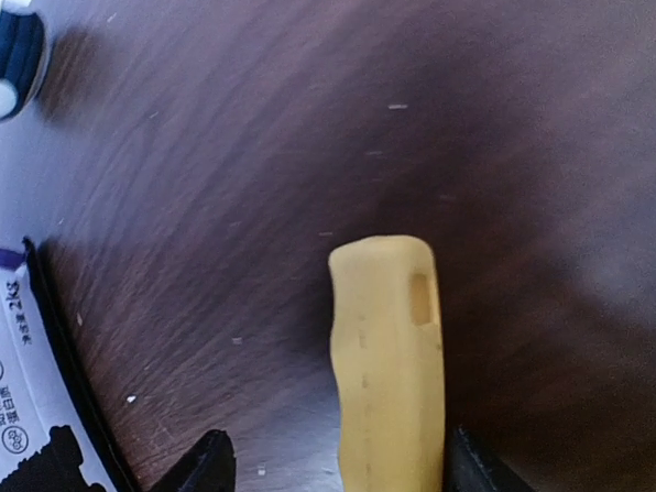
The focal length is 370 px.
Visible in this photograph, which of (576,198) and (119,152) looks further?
(119,152)

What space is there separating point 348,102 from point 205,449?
105 millimetres

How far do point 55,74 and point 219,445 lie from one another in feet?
1.00

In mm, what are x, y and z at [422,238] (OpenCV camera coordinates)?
(26, -2, 100)

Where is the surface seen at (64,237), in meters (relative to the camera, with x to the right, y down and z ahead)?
(-0.176, -0.006, 0.207)

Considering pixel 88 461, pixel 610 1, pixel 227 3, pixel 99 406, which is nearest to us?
pixel 610 1

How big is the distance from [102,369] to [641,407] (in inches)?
10.03

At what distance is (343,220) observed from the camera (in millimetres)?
112

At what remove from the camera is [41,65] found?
22.5cm

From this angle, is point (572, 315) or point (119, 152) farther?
point (119, 152)

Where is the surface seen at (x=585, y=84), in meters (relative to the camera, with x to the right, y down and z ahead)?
(0.068, -0.043, 0.077)

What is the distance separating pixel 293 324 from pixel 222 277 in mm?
34

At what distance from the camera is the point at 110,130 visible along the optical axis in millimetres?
174

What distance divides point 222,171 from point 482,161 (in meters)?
0.09

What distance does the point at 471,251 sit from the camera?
0.09 metres

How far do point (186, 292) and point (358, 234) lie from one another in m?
0.08

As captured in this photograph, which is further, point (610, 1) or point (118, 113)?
point (118, 113)

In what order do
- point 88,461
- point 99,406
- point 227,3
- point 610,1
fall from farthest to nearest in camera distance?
point 99,406, point 88,461, point 227,3, point 610,1

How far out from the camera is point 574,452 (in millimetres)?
80

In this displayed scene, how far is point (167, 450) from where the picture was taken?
6.46 inches

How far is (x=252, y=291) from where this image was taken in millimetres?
129

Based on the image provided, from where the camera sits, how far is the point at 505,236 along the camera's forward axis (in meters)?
0.09

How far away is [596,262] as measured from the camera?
0.08 meters
